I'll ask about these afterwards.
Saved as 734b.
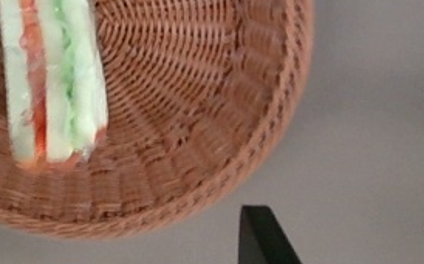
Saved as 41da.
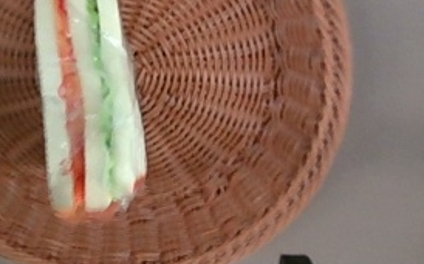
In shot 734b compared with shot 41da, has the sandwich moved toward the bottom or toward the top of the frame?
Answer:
toward the top
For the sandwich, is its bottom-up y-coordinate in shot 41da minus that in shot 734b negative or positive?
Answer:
negative
